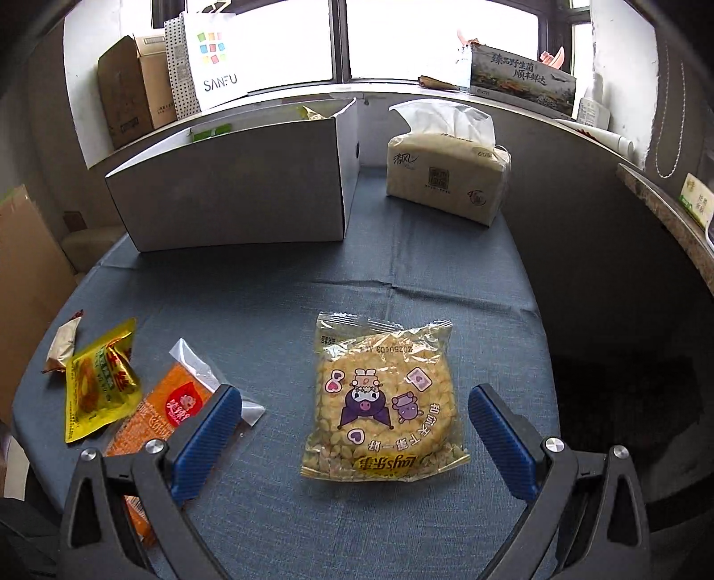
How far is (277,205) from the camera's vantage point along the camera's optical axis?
0.23 metres

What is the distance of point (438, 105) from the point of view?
0.22 metres

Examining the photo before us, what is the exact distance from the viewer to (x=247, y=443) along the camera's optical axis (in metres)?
0.14

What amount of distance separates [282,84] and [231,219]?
3.036 feet

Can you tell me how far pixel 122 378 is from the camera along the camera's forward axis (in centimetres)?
14.2

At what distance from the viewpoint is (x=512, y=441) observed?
70mm

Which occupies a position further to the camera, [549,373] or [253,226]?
[253,226]

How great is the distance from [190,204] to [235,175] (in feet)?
0.22

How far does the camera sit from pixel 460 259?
0.24 metres

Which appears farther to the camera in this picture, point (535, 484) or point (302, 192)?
point (302, 192)

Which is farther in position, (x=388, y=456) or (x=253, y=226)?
(x=253, y=226)

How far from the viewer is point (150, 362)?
0.572ft

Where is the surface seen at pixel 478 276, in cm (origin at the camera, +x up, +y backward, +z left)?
(2.8, -22.1, -11.1)

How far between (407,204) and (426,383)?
0.778 ft

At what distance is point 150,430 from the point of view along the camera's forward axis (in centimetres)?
12.0

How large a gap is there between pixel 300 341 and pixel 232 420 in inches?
3.60

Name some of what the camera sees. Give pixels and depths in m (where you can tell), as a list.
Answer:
- tissue pack [446,179]: 0.262 m
- orange packet [165,415]: 0.128 m
- clear round corn-snack bag [383,402]
- white box [232,188]: 0.219 m

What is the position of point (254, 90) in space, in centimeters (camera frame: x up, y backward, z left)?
(85.5, -76.9, 37.9)
